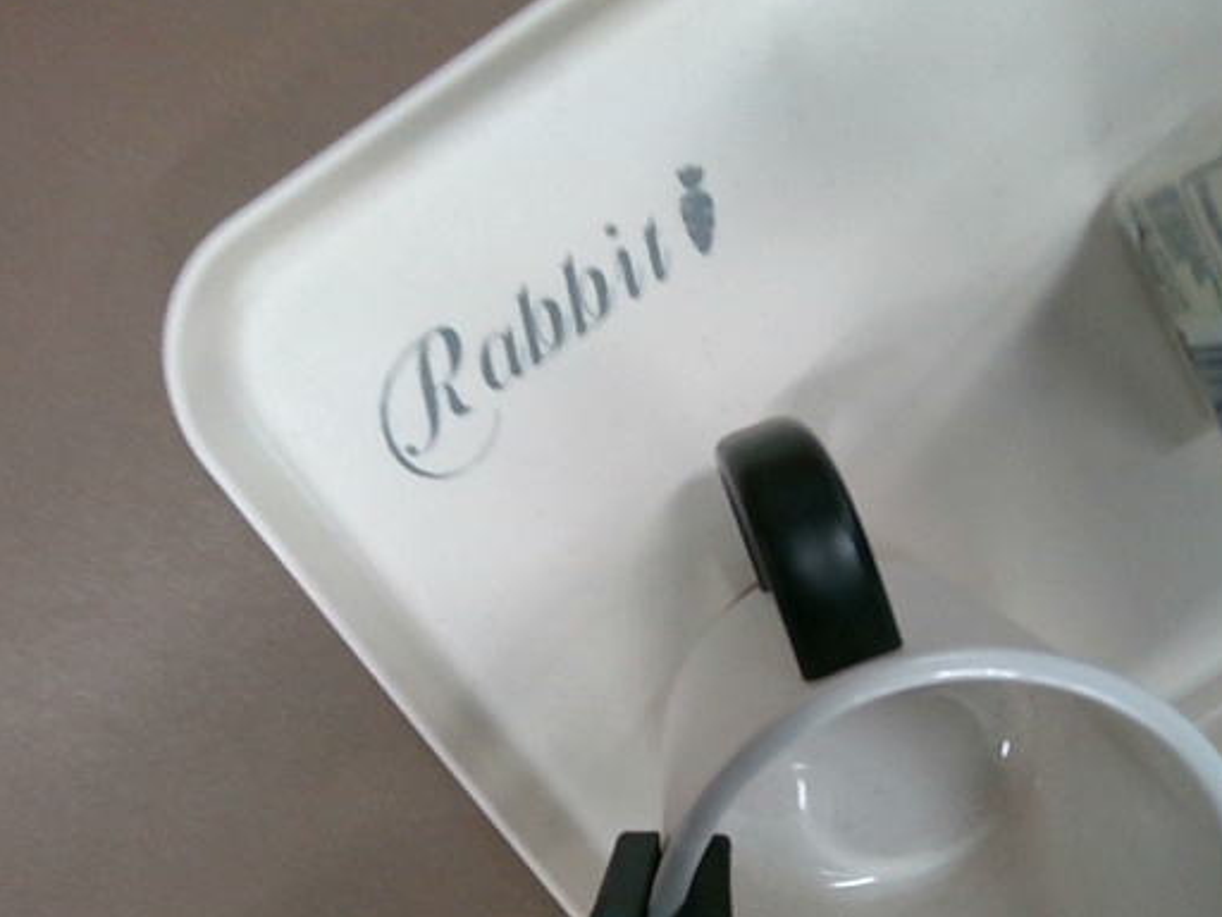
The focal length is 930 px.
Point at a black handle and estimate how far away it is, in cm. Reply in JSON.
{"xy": [807, 548], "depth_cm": 13.1}
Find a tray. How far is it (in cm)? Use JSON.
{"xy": [819, 204], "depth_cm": 19.3}
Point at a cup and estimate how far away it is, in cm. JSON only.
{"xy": [941, 794], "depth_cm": 21.4}
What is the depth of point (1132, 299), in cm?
20.3
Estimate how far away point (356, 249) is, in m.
0.188
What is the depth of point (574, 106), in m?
0.185
